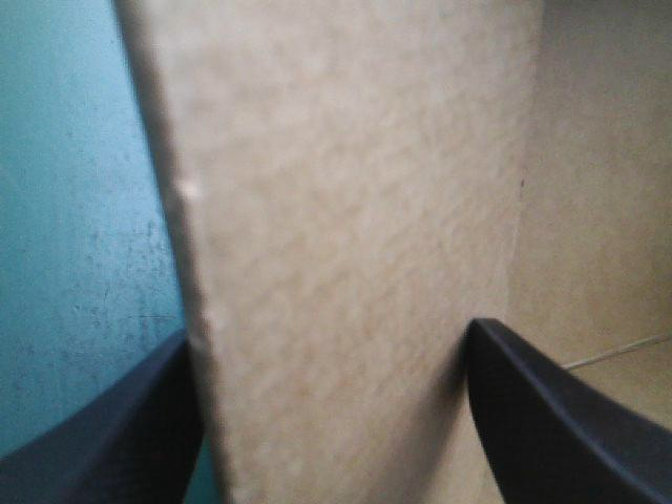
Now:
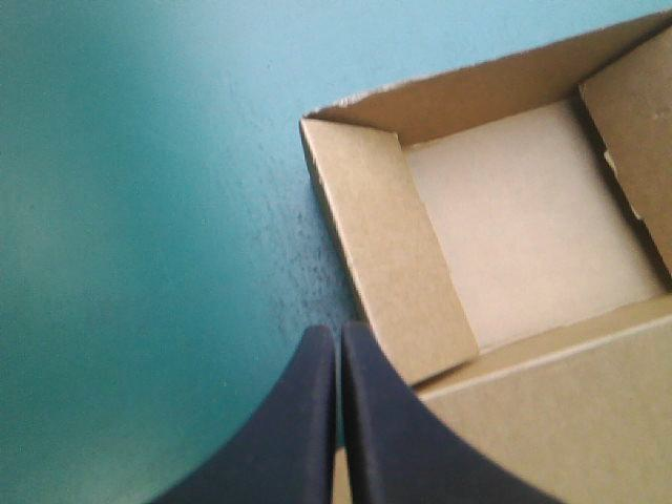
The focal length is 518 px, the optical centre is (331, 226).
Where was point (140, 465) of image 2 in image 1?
out of view
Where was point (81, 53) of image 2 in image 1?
out of view
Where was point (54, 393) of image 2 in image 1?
out of view
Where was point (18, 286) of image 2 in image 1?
out of view
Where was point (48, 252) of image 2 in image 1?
out of view
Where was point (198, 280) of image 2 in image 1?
out of view
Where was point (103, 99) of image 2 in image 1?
out of view
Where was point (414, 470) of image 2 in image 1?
on the gripper
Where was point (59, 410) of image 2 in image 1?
out of view
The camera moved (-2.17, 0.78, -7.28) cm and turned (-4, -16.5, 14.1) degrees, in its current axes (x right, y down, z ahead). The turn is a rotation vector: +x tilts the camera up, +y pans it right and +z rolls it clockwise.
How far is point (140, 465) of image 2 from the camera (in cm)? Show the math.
Same point in image 1: out of view, so can't triangulate
Depth: about 36.4 cm
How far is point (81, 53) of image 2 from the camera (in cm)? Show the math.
Same point in image 1: out of view, so can't triangulate
Depth: about 46.1 cm
